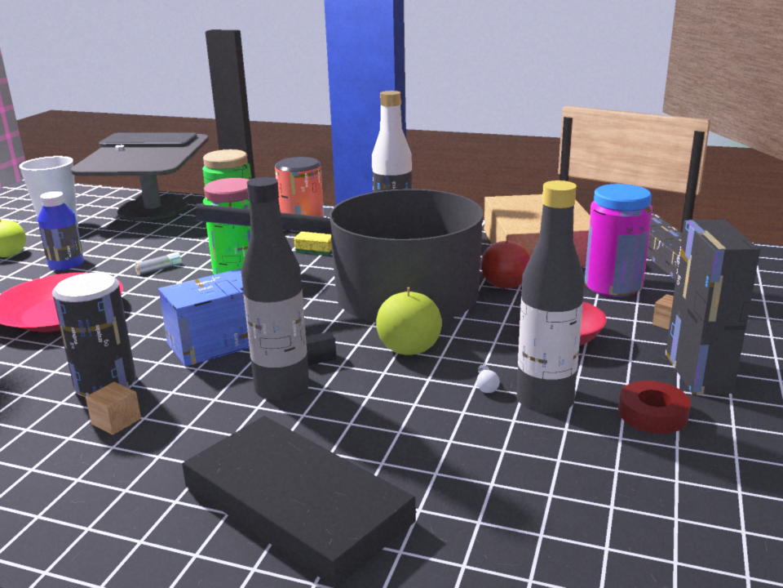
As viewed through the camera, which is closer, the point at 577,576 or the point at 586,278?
the point at 577,576

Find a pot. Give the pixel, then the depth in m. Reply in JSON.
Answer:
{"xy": [392, 260], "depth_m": 0.949}

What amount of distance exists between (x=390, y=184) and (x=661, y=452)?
602mm

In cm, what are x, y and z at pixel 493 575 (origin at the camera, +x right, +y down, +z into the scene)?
(7.9, 21.6, 60.5)

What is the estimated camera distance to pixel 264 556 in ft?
2.064

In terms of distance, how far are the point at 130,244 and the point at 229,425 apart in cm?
57.5

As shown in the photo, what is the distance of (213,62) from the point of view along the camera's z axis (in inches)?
116.75

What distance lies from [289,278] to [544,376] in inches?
10.72

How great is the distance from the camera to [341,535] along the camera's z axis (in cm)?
61.0

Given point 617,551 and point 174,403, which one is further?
point 174,403

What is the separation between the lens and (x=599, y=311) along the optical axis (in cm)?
94.1

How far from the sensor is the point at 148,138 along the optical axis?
1423 millimetres

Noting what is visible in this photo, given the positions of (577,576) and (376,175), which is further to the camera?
(376,175)

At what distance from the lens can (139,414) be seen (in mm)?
806

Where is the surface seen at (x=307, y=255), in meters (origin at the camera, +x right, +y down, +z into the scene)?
(-0.128, -0.059, 1.206)

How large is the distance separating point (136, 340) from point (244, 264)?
0.254 meters

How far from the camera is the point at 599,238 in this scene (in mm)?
1021

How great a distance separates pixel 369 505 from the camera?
64.0 centimetres

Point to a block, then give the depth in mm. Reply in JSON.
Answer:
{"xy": [320, 348], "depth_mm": 899}
